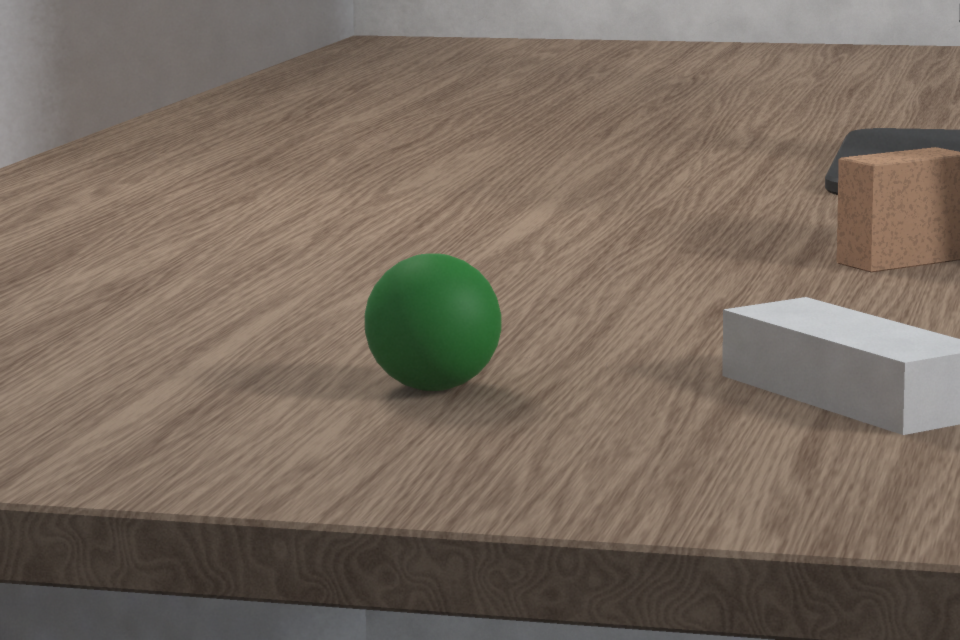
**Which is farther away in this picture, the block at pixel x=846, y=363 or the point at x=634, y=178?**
point at x=634, y=178

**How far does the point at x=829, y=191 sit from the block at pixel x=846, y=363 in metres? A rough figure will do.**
0.5

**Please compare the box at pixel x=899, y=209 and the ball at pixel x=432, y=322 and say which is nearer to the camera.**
ball

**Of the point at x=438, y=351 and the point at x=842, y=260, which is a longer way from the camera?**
point at x=842, y=260

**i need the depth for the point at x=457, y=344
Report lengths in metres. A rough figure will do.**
1.0

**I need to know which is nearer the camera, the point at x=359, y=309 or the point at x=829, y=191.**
point at x=359, y=309

